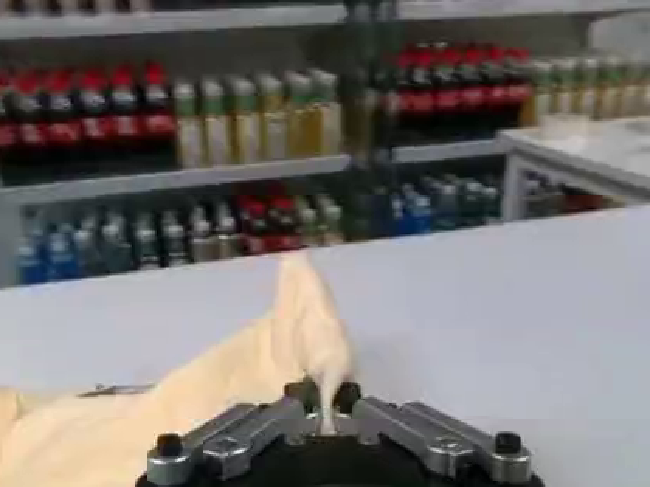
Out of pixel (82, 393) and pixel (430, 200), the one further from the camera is pixel (430, 200).
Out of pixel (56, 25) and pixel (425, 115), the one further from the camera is pixel (425, 115).
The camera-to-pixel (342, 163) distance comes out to 1.4 m.
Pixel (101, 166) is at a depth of 1.2 m.
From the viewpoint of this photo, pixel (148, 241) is 1.3 m away.
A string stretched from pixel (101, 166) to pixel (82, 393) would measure 1.0 m.
